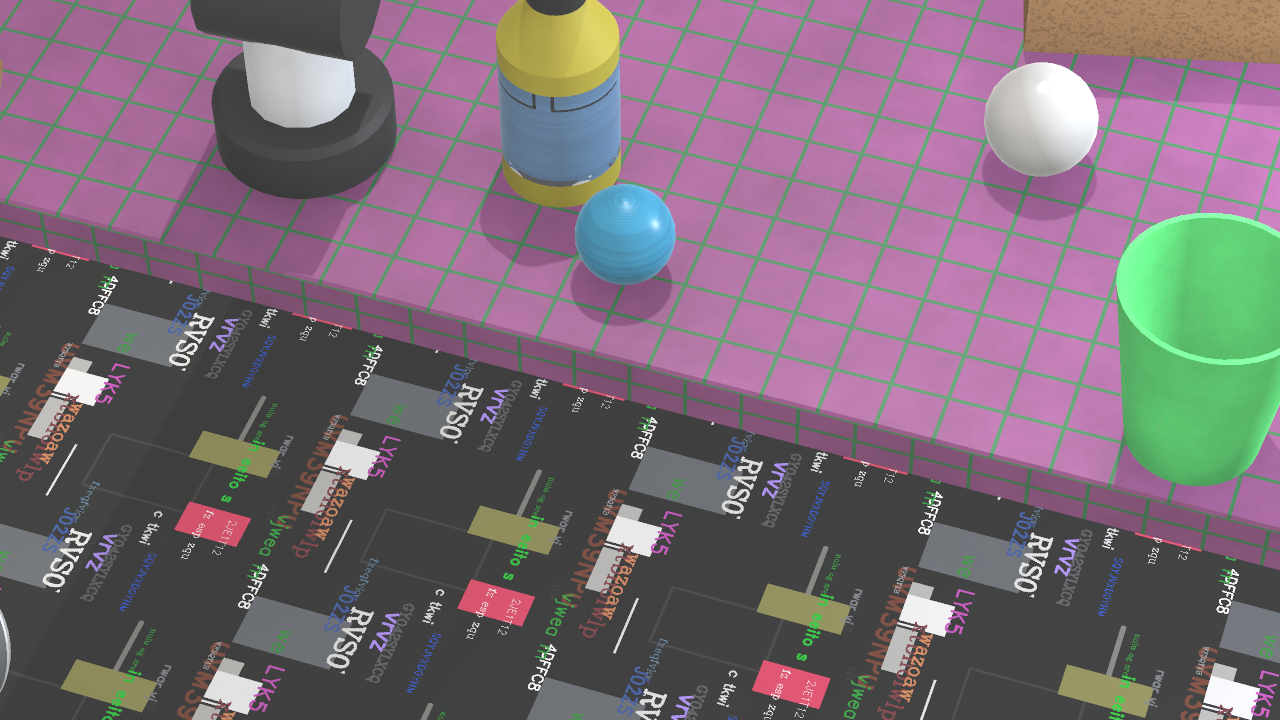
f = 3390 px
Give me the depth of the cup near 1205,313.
159 centimeters.

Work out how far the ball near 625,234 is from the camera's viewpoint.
163 centimeters.

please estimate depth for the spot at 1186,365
150 centimeters.

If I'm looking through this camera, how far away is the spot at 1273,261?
155 centimeters.

